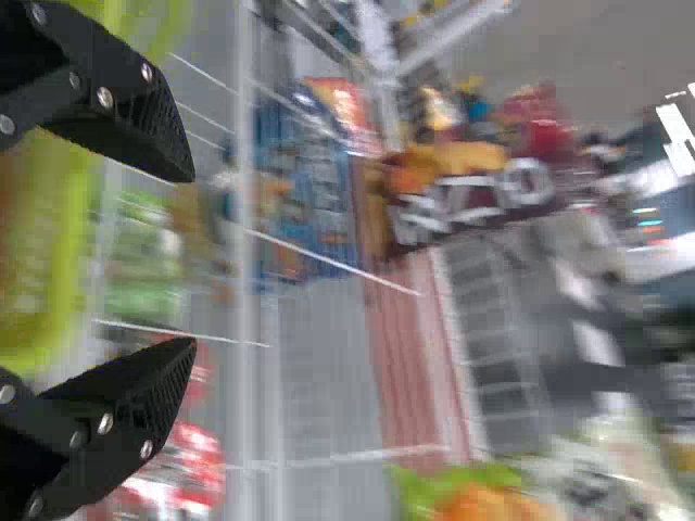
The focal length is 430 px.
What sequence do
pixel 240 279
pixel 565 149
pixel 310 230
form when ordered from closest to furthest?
pixel 240 279 → pixel 565 149 → pixel 310 230

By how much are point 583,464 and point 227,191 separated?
18.78 inches

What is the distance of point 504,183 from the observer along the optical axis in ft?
1.325

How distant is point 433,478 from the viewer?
13.37 inches

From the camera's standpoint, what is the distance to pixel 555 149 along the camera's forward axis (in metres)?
0.409

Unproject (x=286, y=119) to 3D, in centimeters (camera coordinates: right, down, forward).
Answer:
(-8.4, -17.6, 54.5)

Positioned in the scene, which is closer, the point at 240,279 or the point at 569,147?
the point at 240,279

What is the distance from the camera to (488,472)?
1.118 ft

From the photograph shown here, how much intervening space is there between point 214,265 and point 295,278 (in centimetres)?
12.0

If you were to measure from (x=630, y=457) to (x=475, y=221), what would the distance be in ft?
0.757

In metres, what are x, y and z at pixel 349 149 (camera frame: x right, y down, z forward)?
(-0.004, -0.137, 0.539)

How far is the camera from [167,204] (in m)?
0.613

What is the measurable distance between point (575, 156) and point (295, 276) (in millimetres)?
320

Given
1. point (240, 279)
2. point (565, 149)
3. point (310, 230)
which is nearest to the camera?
point (240, 279)

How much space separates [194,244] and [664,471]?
54.3cm

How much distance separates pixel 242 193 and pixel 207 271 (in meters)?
0.260

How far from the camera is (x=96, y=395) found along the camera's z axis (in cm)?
11.3

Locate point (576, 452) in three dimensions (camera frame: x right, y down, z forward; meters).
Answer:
(0.181, 0.157, 0.342)

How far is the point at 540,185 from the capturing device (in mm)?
401

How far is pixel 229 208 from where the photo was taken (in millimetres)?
546

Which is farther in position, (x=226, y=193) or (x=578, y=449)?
(x=226, y=193)

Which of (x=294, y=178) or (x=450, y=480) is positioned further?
(x=294, y=178)

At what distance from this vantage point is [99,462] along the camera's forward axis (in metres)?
0.105
